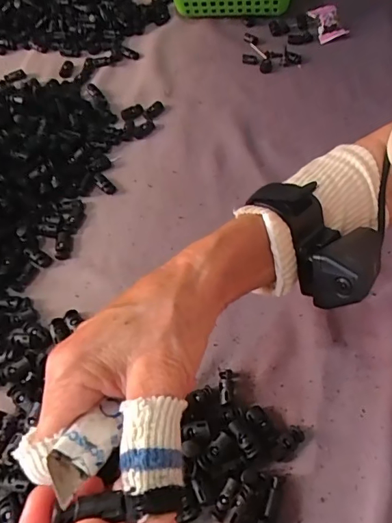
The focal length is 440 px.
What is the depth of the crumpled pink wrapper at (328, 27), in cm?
64.0
